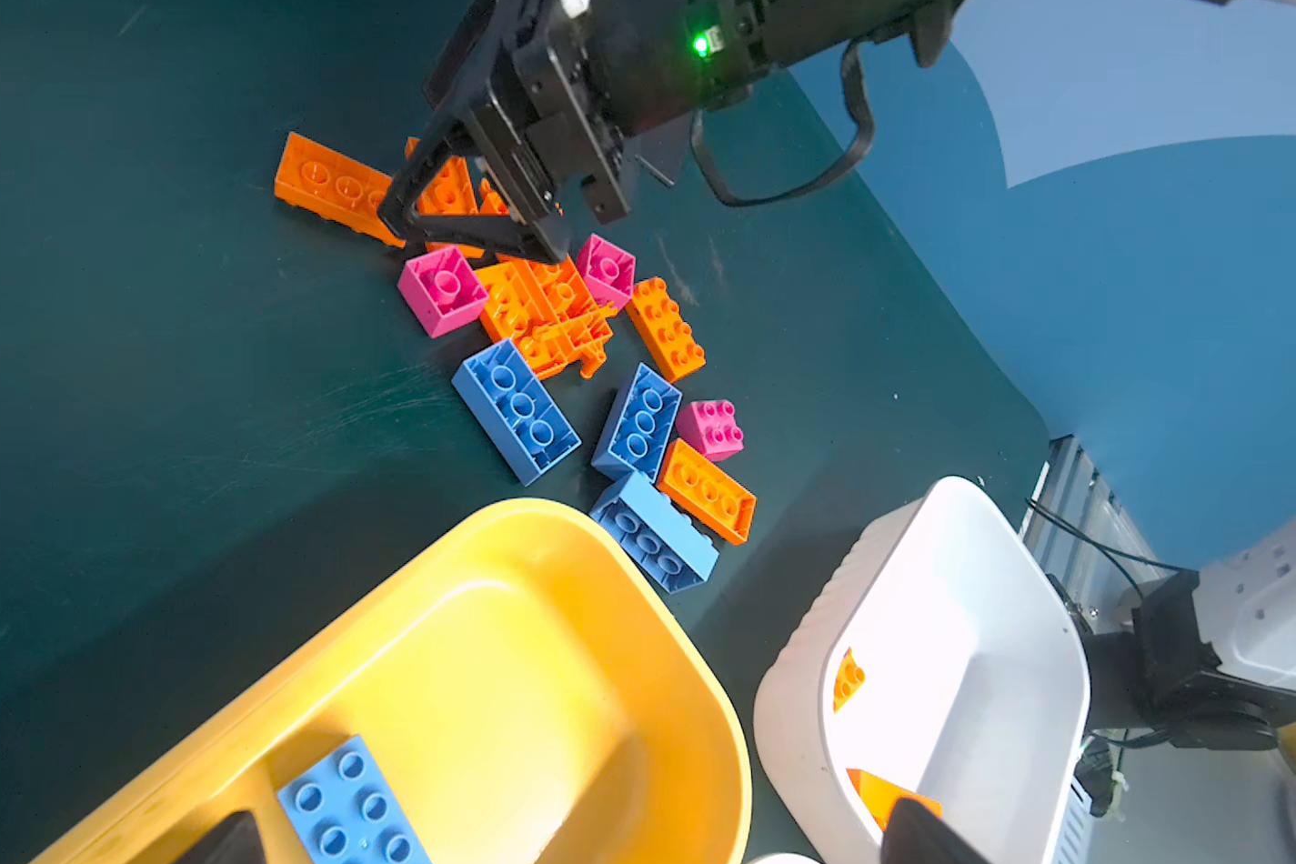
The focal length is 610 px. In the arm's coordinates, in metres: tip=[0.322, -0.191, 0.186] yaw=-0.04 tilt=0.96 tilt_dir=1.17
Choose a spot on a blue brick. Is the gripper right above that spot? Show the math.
Blue brick: at (356, 830)
Spot straight below the gripper: (366, 791)
Offset right in the image ≈ -0.002 m
Offset up in the image ≈ -0.012 m
Image right, in the arm's axes = (cos(yaw), sin(yaw)) = (cos(-0.04), sin(-0.04)) = (0.999, -0.040)
Image up, in the arm's axes = (-sin(yaw), cos(yaw)) = (0.040, 0.999)
Move = offset right × image right + offset up × image up = -0.002 × (0.999, -0.040) + (-0.012) × (0.040, 0.999) = (-0.002, -0.012) m
Goal = tip + move = (0.322, -0.191) + (-0.002, -0.012) = (0.320, -0.203) m
Length of the move = √((-0.002)² + (-0.012)²) = 0.012 m
Lined up (within 0.02 m)? 0.012 < 0.02, so yes
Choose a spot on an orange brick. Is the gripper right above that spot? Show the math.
Orange brick: at (695, 482)
Spot straight below the gripper: (366, 791)
Offset right in the image ≈ 0.168 m
Offset up in the image ≈ 0.145 m
Image right, in the arm's axes = (cos(yaw), sin(yaw)) = (cos(-0.04), sin(-0.04)) = (0.999, -0.040)
Image up, in the arm's axes = (-sin(yaw), cos(yaw)) = (0.040, 0.999)
Move = offset right × image right + offset up × image up = 0.168 × (0.999, -0.040) + 0.145 × (0.040, 0.999) = (0.174, 0.138) m
Goal = tip + move = (0.322, -0.191) + (0.174, 0.138) = (0.496, -0.053) m
Length of the move = √(0.174² + 0.138²) = 0.222 m
Lined up (within 0.02 m)? 0.222 ≥ 0.02, so no
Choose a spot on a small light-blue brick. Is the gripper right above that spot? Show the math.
Small light-blue brick: at (634, 512)
Spot straight below the gripper: (366, 791)
Offset right in the image ≈ 0.117 m
Offset up in the image ≈ 0.115 m
Image right, in the arm's axes = (cos(yaw), sin(yaw)) = (cos(-0.04), sin(-0.04)) = (0.999, -0.040)
Image up, in the arm's axes = (-sin(yaw), cos(yaw)) = (0.040, 0.999)
Move = offset right × image right + offset up × image up = 0.117 × (0.999, -0.040) + 0.115 × (0.040, 0.999) = (0.121, 0.110) m
Goal = tip + move = (0.322, -0.191) + (0.121, 0.110) = (0.443, -0.081) m
Length of the move = √(0.121² + 0.110²) = 0.164 m
Lined up (within 0.02 m)? 0.164 ≥ 0.02, so no
